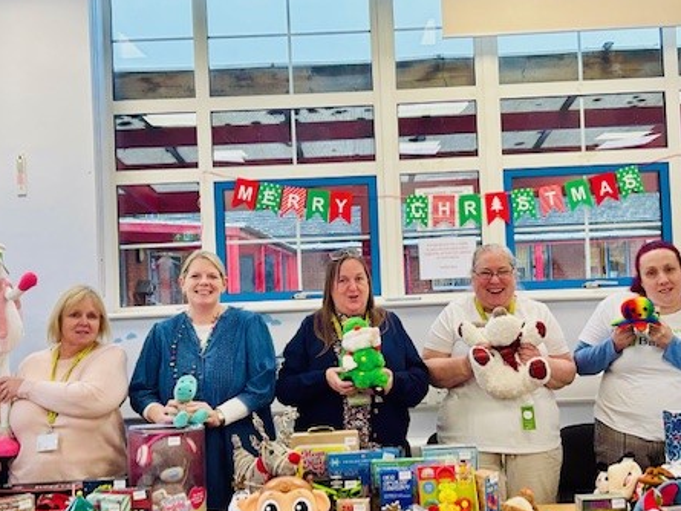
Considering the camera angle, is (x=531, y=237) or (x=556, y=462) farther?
(x=531, y=237)

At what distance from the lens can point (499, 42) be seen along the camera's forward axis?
4733mm

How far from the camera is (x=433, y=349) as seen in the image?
3362 mm

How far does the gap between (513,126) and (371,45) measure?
94cm

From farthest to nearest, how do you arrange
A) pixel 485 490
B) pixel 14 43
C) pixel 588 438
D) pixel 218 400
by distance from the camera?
pixel 14 43 > pixel 588 438 > pixel 218 400 > pixel 485 490

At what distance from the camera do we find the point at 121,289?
187 inches

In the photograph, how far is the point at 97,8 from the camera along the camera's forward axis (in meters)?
4.64

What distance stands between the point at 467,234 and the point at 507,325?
66.7 inches

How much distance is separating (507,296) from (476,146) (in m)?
1.67

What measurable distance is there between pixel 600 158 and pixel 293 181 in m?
1.74

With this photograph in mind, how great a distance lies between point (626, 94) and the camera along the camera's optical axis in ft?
15.5

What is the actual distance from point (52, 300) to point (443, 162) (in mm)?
2231

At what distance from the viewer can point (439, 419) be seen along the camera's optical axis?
132 inches

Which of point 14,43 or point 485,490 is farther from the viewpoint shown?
point 14,43

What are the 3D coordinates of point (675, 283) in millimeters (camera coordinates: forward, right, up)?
(3134, 1261, -106)

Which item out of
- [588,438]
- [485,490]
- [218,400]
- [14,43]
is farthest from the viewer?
[14,43]

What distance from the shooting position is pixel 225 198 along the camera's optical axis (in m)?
4.75

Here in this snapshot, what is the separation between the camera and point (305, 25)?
479 cm

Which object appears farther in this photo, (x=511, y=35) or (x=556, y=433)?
(x=511, y=35)

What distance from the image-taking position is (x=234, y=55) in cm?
479

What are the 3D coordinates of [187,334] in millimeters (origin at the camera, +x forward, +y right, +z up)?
(3188, -574, -295)

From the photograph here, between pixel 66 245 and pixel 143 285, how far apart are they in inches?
19.7

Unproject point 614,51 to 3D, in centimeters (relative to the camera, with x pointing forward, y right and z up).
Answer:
(473, 157, 117)
